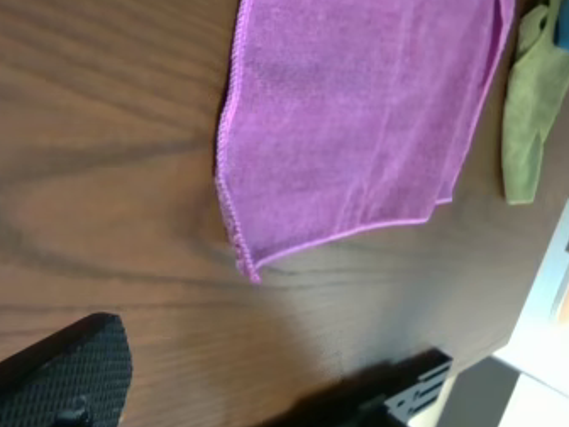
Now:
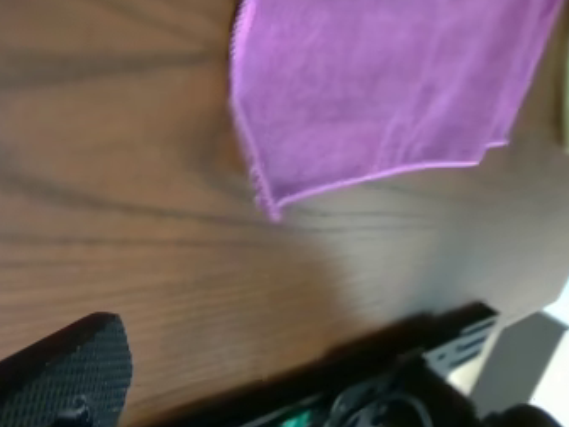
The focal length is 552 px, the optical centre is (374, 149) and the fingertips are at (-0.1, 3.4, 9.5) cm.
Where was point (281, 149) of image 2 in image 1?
[257, 217]
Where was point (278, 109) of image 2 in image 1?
[254, 183]
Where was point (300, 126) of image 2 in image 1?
[273, 196]
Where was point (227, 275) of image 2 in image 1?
[208, 333]
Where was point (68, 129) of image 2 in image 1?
[80, 211]
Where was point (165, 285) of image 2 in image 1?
[153, 345]
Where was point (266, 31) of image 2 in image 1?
[247, 118]
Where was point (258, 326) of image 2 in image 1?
[233, 380]
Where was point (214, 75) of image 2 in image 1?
[203, 158]
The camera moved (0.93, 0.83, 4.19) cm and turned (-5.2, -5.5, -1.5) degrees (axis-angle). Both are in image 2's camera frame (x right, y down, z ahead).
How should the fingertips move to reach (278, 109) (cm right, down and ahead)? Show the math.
Same point in image 1: (254, 183)
Lens distortion: small
With the camera's turn undone = (254, 183) rotated by (5.2, 5.5, 1.5) degrees = (308, 130)
Shift in x = 308 - 278 = 30 px
Pixels from centre = 308 - 374 = -66 px
Depth = (focal length · move right - pixels from centre · move ahead) / shift = (552 · 0.93 - (-66) · 4.19) / 30 = (513.36 - (-276.54)) / 30 = 789.9 / 30 = 26.3 cm
Right of the camera = (x - centre x) · depth / focal length = (278 - 374) · 26.3 / 552 = -4.6 cm
Down from the camera = (y - centre y) · depth / focal length = (109 - 149) · 26.3 / 552 = -1.9 cm
Offset = (right, down, depth) - fingertips = (-4.6, -1.9, 26.3) - (-0.1, 3.4, 9.5) = (-4.5, -5.3, 16.8) cm
Between the fingers? no
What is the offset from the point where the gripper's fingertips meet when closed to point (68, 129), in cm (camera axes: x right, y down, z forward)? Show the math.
Same point in image 1: (80, 211)
Lens distortion: small
With the camera's turn undone = (80, 211) rotated by (5.2, 5.5, 1.5) degrees = (145, 152)
Shift in x = 145 - 68 = 77 px
Pixels from centre = 145 - 374 = -229 px
Depth = (focal length · move right - pixels from centre · move ahead) / shift = (552 · 0.93 - (-229) · 4.19) / 77 = (513.36 - (-959.51)) / 77 = 1472.87 / 77 = 19.1 cm
Right of the camera = (x - centre x) · depth / focal length = (68 - 374) · 19.1 / 552 = -10.6 cm
Down from the camera = (y - centre y) · depth / focal length = (129 - 149) · 19.1 / 552 = -0.7 cm
Offset = (right, down, depth) - fingertips = (-10.6, -0.7, 19.1) - (-0.1, 3.4, 9.5) = (-10.5, -4.1, 9.6) cm
Between the fingers? no
